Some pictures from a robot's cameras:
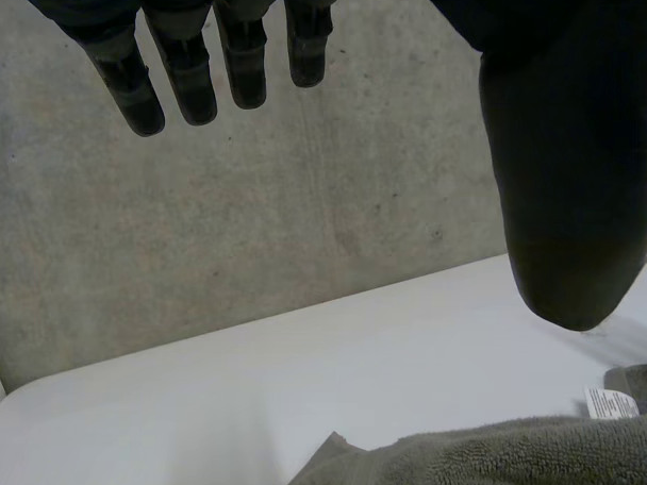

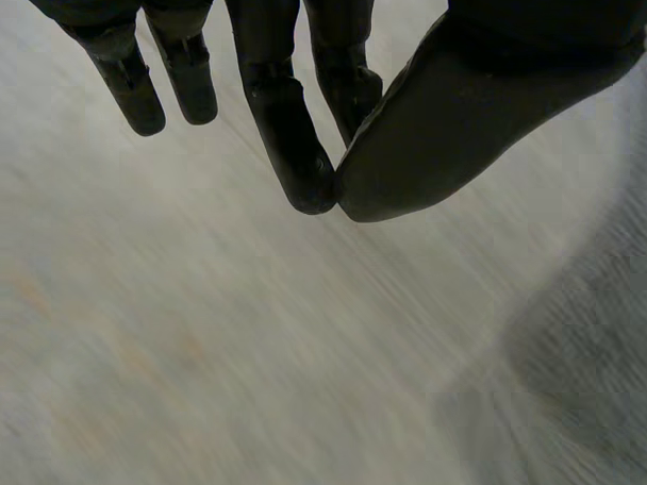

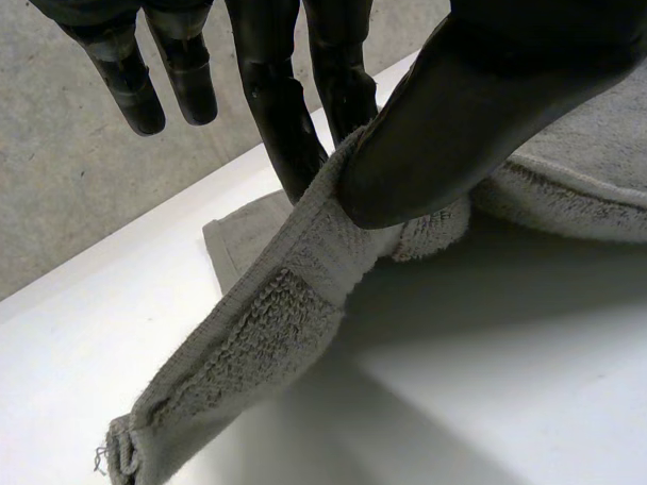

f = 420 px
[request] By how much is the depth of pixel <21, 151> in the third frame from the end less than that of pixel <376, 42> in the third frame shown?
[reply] 254 mm
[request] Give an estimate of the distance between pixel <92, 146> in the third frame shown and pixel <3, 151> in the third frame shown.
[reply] 109 mm
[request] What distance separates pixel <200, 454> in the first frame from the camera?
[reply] 428 mm
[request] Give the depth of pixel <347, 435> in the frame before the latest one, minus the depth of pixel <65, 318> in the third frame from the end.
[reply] -160 mm
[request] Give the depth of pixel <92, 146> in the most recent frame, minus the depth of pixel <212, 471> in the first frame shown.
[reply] 228 mm
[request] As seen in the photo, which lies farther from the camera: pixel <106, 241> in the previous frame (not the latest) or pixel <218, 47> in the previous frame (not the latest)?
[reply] pixel <218, 47> in the previous frame (not the latest)
